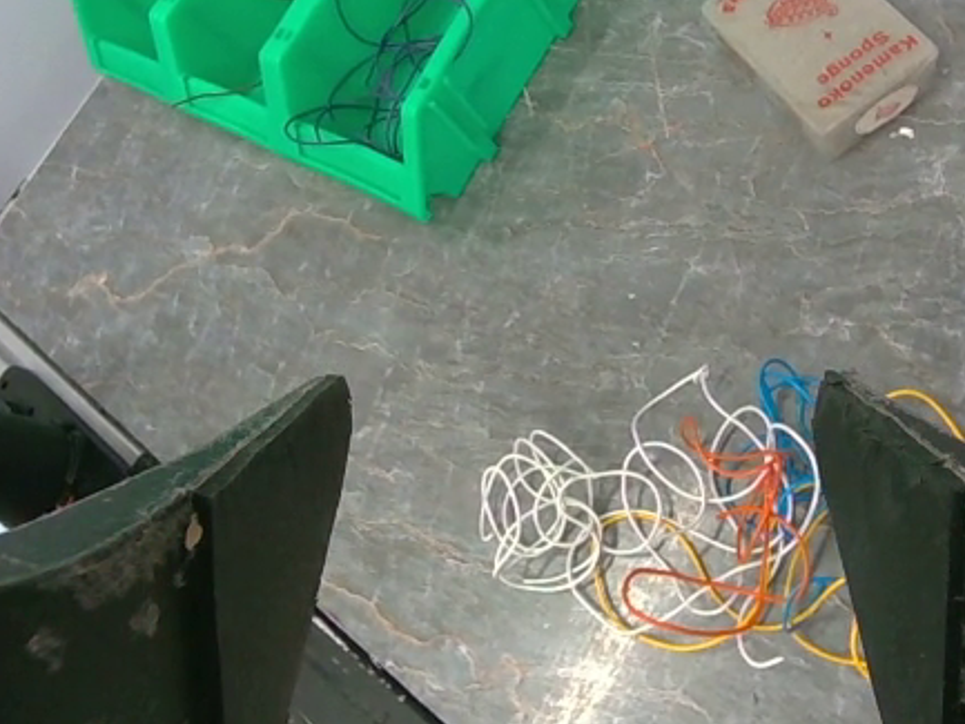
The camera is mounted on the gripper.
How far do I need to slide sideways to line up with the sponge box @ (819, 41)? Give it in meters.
0.117 m to the right.
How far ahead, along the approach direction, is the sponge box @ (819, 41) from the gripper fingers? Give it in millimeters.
283 mm.
